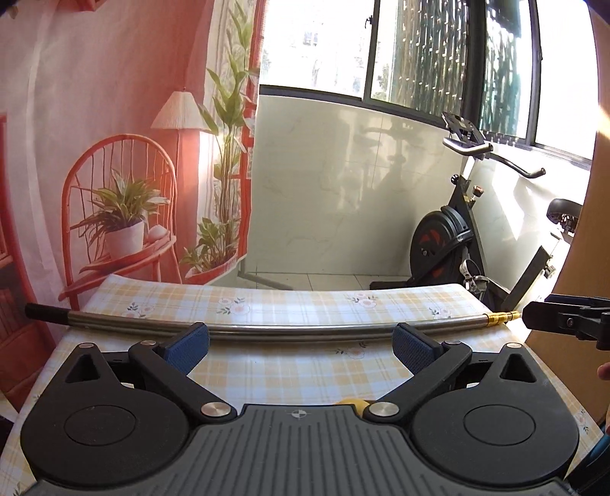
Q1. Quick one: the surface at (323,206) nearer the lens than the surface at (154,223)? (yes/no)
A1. no

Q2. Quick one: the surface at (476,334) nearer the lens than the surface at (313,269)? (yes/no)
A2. yes

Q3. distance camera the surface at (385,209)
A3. 160 cm

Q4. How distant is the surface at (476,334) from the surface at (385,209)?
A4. 119 cm

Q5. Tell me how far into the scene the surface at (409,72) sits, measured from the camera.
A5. 143 cm

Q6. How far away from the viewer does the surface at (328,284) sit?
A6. 163 cm

